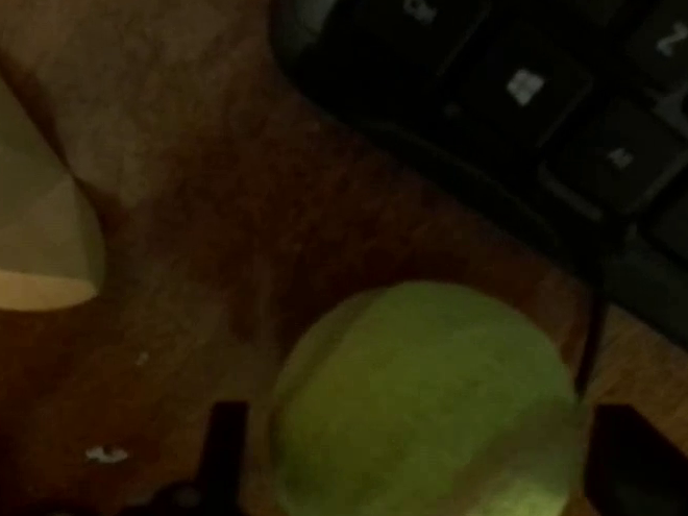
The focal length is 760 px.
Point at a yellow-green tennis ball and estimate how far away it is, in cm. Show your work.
Pixel: (430, 416)
Edges: (270, 436), (582, 436)
Span in the image = 582 - 270 = 312 px
Real span ≈ 5.9 cm
Distance = focal length · real span / span in the image = 760 · 5.9 / 312 = 14.4 cm
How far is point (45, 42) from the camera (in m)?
0.153
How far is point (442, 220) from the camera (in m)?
0.172
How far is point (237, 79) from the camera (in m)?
0.157
